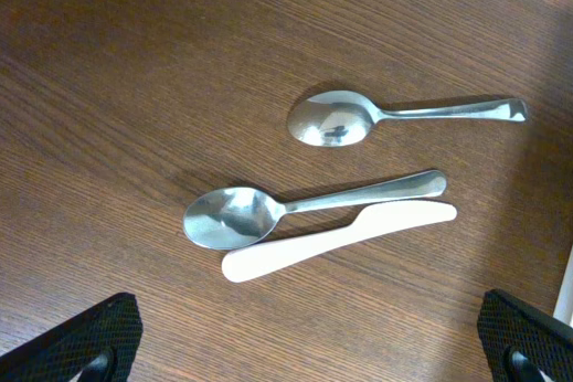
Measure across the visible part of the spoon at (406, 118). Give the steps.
Real size ~ 19.0 cm
Edges: (288, 118), (524, 118)
Apparent size = 524 - 288 = 236 px
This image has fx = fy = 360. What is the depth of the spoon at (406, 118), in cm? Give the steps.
Depth = focal length * real size / apparent size = 360 * 19.0 / 236 = 29.0 cm
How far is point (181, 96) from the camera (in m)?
0.266
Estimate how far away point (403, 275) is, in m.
0.264
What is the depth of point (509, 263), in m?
0.272
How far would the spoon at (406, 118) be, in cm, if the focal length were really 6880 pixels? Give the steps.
Depth = focal length * real size / apparent size = 6880 * 19.0 / 236 = 553.9 cm
